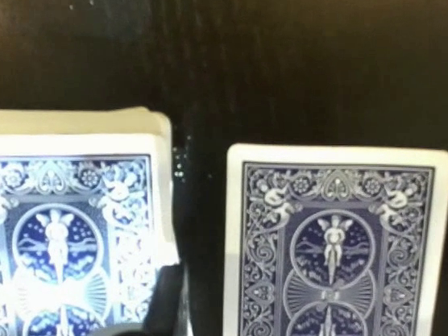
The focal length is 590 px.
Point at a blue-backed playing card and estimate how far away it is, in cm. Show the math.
Pixel: (337, 209)
Edge pixels: (225, 276), (437, 282)
Apparent span = sqrt((437 - 225)^2 + (282 - 276)^2) = 212 px
Actual span ≈ 6.4 cm
Depth = focal length * actual span / apparent span = 590 * 6.4 / 212 = 17.8 cm
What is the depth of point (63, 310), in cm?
17.2
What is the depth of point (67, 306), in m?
0.172
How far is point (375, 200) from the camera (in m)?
0.172
